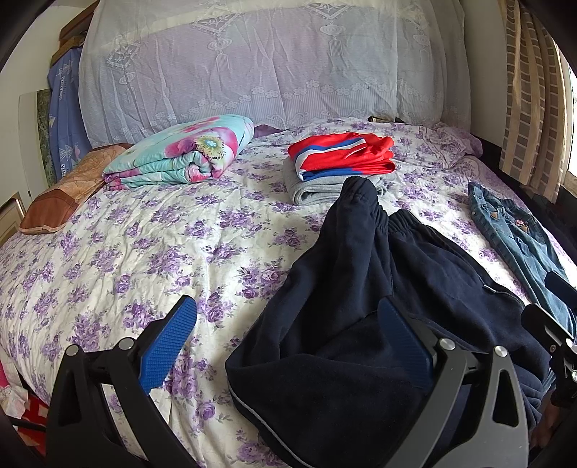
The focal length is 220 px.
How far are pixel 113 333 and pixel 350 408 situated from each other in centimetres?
25.3

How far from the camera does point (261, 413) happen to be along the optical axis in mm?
130

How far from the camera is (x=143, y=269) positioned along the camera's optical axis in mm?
272

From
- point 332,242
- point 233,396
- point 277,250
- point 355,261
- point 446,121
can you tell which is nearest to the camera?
point 233,396

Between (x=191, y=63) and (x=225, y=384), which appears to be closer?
(x=225, y=384)

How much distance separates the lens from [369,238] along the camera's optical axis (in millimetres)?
252

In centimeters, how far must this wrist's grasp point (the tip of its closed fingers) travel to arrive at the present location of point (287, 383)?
7.1

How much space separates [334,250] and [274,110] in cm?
75.0

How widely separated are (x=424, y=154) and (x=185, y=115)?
96.8 cm

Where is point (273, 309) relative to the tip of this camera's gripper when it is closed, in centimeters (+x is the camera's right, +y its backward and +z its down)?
(-1.3, -7.9, 3.6)

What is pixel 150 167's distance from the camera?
0.515 meters

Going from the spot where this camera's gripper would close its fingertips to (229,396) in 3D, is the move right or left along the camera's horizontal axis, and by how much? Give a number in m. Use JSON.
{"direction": "left", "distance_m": 0.050}

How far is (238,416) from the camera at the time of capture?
0.139m

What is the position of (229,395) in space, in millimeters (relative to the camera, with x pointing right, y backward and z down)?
(-50, -155, 141)

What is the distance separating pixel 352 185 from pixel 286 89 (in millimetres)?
666

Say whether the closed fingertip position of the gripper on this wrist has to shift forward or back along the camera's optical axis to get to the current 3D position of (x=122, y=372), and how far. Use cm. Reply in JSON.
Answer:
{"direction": "back", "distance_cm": 8.2}

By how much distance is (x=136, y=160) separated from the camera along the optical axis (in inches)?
19.98

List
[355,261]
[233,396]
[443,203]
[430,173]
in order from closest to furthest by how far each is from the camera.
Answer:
[233,396], [355,261], [443,203], [430,173]

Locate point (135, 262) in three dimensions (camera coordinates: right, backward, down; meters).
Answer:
(-0.235, -0.285, 0.041)

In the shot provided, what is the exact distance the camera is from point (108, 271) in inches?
10.49

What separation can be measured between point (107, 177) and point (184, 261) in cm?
56.3

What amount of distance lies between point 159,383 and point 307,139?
21.34 inches

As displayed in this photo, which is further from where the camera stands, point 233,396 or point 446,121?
point 446,121

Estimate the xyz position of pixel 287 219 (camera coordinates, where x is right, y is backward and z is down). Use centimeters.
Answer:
(0.1, -39.4, -3.1)

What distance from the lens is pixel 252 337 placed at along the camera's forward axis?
19.3 cm

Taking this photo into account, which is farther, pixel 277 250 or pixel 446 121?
pixel 446 121

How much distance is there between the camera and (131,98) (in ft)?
2.164
